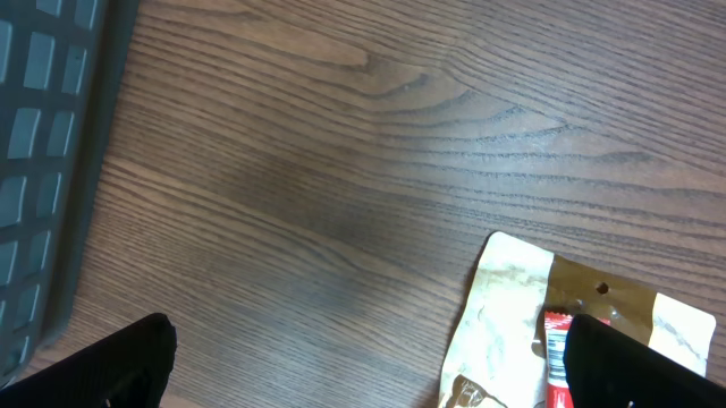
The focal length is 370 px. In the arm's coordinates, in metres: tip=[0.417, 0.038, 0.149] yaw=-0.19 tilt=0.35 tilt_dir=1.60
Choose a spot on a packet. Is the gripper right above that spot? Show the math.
Packet: pixel (530, 282)
Where the gripper would land: (382, 229)
Gap right in the image ~ 0.098 m
Gap up in the image ~ -0.032 m
Image right, in the arm's axes = (cos(yaw), sin(yaw)) = (cos(-0.19), sin(-0.19)) = (0.982, -0.189)
Image up, in the arm's axes = (-sin(yaw), cos(yaw)) = (0.189, 0.982)
Move = gap right * image right + gap up * image up = 0.098 * (0.982, -0.189) + (-0.032) * (0.189, 0.982) = (0.090, -0.050) m
Goal = tip + move = (0.417, 0.038) + (0.090, -0.050) = (0.507, -0.012) m
Distance to move = sqrt(0.090**2 + (-0.050)**2) = 0.103 m
Lined up (within 0.02 m)? 0.103 >= 0.02, so no
